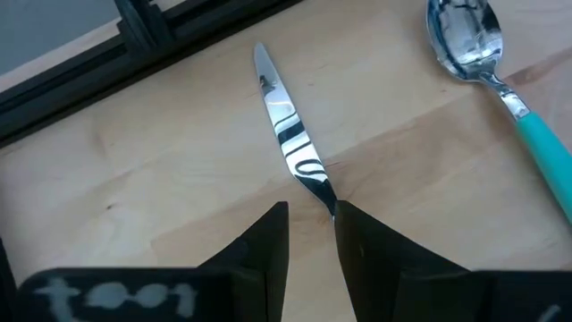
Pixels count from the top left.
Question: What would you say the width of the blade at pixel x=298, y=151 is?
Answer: Measured across, the blade at pixel x=298, y=151 comes to 0.7 in.

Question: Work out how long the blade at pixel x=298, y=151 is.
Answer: The length of the blade at pixel x=298, y=151 is about 3.7 in.

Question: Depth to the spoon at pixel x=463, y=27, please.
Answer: Along the camera's viewing axis, the spoon at pixel x=463, y=27 is 5.9 in out.

